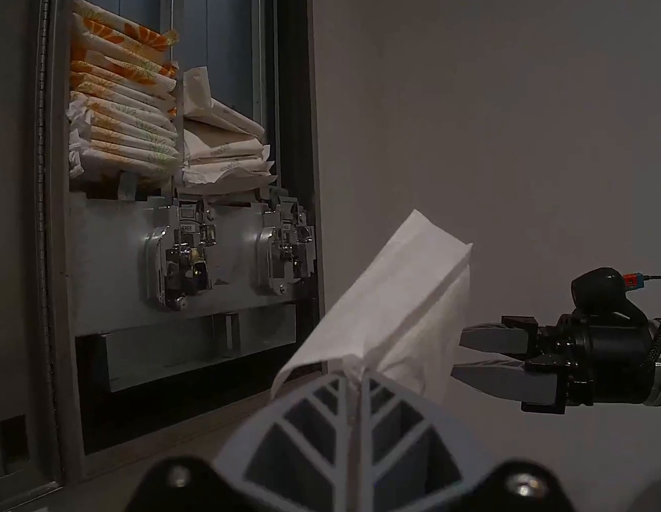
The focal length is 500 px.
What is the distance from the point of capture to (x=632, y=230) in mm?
604

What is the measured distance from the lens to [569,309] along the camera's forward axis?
0.647 metres

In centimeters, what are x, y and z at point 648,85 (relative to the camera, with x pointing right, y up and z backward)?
(41.3, 22.2, -58.6)

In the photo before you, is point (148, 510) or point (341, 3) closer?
point (148, 510)

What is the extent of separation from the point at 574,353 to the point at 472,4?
1.830 feet

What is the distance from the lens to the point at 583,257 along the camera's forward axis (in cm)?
63.7

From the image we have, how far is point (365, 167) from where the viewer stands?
732mm

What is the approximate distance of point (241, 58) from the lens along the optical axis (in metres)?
0.511

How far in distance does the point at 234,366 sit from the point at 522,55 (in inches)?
22.47

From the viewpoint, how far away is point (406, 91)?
76.1 centimetres

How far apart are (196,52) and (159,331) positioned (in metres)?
0.270

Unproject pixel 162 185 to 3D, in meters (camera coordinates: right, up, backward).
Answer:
(-0.137, 0.057, -0.402)

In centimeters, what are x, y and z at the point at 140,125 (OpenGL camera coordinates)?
(-14.3, 9.7, -36.5)

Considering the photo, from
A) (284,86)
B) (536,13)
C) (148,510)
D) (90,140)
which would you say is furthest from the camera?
(536,13)

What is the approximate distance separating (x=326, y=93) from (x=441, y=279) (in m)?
0.544

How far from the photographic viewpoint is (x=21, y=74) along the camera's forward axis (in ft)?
0.988

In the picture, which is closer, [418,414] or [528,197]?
[418,414]

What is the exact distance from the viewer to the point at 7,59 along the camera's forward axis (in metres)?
0.293

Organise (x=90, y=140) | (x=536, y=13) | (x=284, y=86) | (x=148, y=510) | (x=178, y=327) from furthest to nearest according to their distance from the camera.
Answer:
(x=536, y=13)
(x=284, y=86)
(x=178, y=327)
(x=90, y=140)
(x=148, y=510)

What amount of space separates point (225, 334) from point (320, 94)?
354mm

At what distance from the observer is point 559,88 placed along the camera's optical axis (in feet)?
2.115

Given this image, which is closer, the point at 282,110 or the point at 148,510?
the point at 148,510

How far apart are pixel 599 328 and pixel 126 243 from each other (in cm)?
38.1
